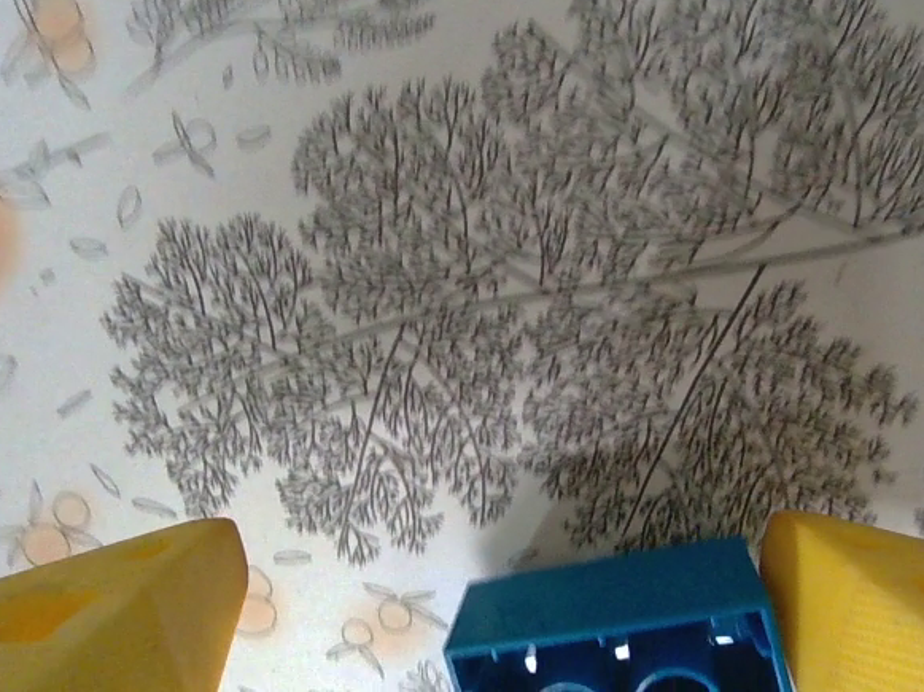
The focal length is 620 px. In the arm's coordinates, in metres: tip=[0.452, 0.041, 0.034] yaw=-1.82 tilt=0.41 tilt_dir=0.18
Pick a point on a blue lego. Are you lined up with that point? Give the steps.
Blue lego: at (676, 616)
Where the gripper would land: (521, 499)
Offset right in the image ≈ 0.025 m
Offset up in the image ≈ -0.007 m
Image right, in the arm's axes = (cos(yaw), sin(yaw)) = (cos(-1.82), sin(-1.82)) = (-0.247, -0.969)
Image up, in the arm's axes = (-sin(yaw), cos(yaw)) = (0.969, -0.247)
Move = offset right * image right + offset up * image up = 0.025 * (-0.247, -0.969) + (-0.007) * (0.969, -0.247) = (-0.013, -0.022) m
New position = tip + move = (0.452, 0.041) + (-0.013, -0.022) = (0.439, 0.019) m
Length of the move = sqrt((-0.013)^2 + (-0.022)^2) = 0.026 m
Lined up (within 0.02 m)? 0.026 >= 0.02, so no
